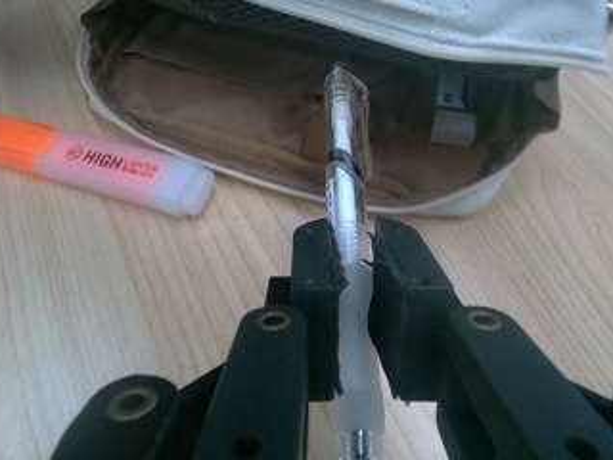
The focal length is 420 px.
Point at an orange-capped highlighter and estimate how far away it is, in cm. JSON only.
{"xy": [159, 181], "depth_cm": 17.4}
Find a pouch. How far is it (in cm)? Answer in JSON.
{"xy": [204, 71], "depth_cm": 20.6}
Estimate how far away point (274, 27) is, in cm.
16.7
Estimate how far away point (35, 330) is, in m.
0.16
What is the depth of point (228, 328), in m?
0.16
